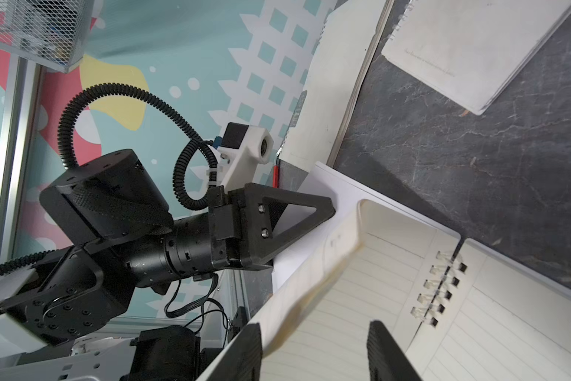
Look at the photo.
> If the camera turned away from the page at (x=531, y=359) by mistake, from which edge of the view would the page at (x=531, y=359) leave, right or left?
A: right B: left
A: right
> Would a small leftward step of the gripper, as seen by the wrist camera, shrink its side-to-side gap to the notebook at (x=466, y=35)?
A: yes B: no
B: no
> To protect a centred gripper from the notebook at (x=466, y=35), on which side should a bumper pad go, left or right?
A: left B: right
B: right
